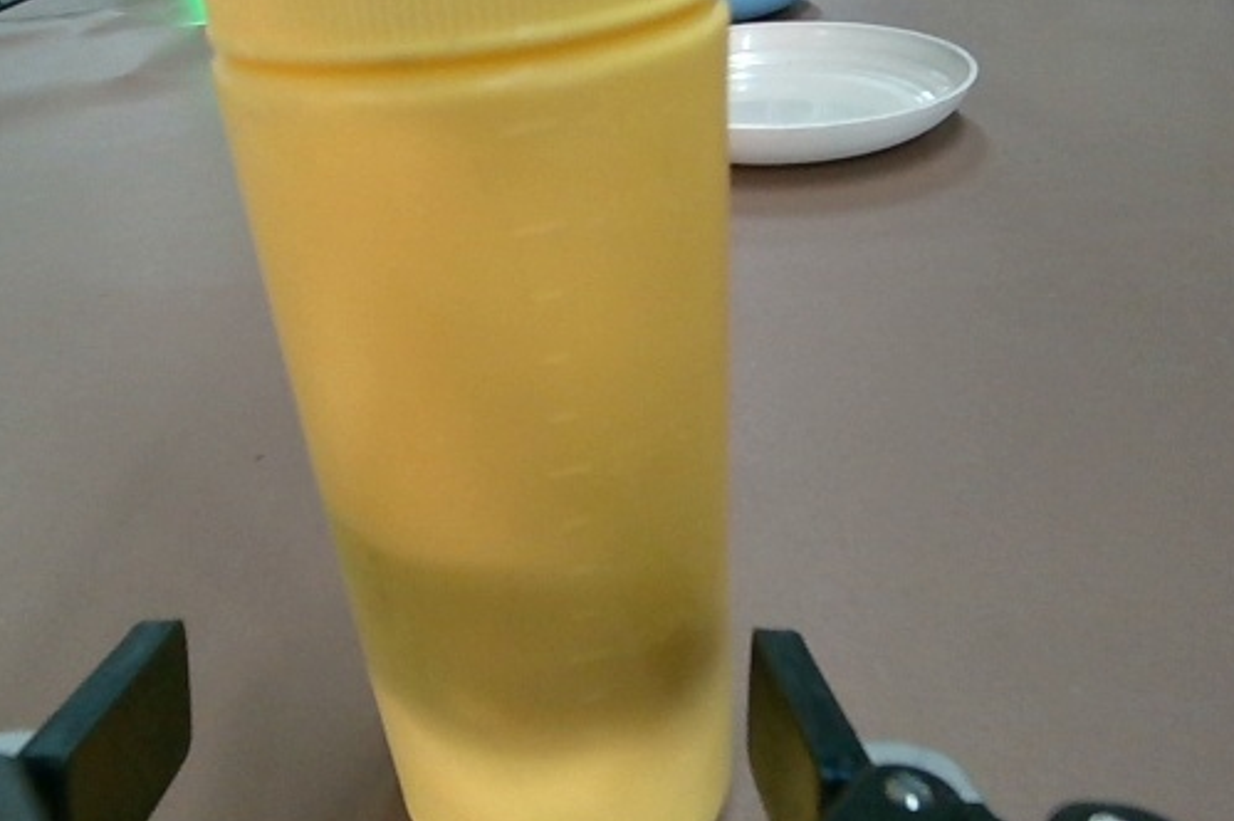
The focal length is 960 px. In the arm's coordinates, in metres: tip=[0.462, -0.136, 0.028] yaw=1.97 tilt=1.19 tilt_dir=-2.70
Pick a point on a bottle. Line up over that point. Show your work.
Bottle: pixel (471, 75)
Spot straight below the gripper: (477, 649)
Gap right in the picture ~ 0.015 m
Gap up in the picture ~ -0.024 m (as if seen from straight overhead; perspective puts the point's pixel above the landing spot)
Picture right, in the arm's axes = (cos(yaw), sin(yaw)) = (cos(1.97), sin(1.97)) = (-0.389, 0.921)
Picture up, in the arm's axes = (-sin(yaw), cos(yaw)) = (-0.921, -0.389)
Move = gap right * picture right + gap up * picture up = 0.015 * (-0.389, 0.921) + (-0.024) * (-0.921, -0.389) = (0.016, 0.023) m
Goal = tip + move = (0.462, -0.136) + (0.016, 0.023) = (0.478, -0.113) m
Distance to move = sqrt(0.016**2 + 0.023**2) = 0.028 m
Lined up to begin with (within 0.02 m)? 0.028 >= 0.02, so no
